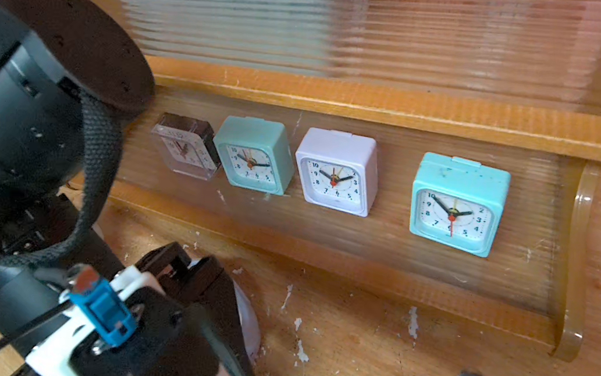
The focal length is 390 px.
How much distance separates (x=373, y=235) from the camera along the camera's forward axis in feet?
1.153

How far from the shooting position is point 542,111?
0.194m

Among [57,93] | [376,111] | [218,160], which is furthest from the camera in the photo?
[218,160]

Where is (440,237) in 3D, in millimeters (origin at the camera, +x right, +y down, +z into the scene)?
(109, 35, 308)

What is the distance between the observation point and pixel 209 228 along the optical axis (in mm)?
364

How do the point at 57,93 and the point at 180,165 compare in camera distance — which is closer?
the point at 57,93

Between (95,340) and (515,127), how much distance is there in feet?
0.680

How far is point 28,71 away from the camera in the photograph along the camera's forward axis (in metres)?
0.155

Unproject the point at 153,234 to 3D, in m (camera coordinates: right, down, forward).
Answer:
(-0.152, 0.044, 0.403)

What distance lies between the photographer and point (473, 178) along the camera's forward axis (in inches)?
10.80

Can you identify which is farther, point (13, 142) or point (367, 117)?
point (367, 117)

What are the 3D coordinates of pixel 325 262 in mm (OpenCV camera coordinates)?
(20, 56, 325)

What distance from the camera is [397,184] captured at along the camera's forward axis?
37.4 centimetres

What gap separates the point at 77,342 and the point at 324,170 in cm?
20.8

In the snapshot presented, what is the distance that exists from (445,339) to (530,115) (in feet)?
0.566

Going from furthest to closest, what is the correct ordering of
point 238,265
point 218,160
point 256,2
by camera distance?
1. point 218,160
2. point 238,265
3. point 256,2

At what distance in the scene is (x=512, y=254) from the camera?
0.317 meters

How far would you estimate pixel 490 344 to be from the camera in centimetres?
28.8

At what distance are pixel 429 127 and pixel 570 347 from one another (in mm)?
164

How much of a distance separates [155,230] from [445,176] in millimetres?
288

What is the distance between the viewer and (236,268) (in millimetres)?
363

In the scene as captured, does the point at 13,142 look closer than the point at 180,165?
Yes

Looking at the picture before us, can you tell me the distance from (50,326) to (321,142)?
214 mm
